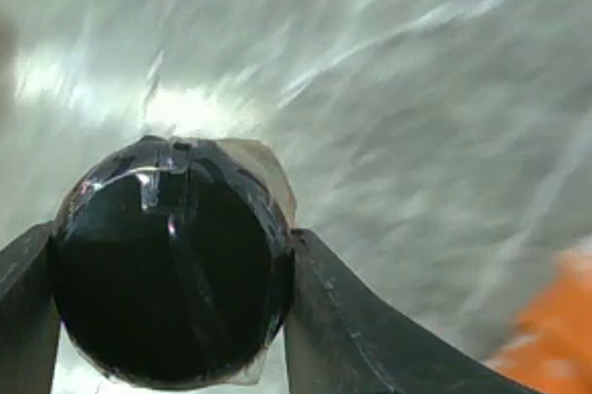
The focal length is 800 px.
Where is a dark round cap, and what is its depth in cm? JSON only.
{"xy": [172, 235], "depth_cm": 12.9}
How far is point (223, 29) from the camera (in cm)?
35.2
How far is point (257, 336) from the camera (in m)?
0.131
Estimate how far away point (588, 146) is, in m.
0.319
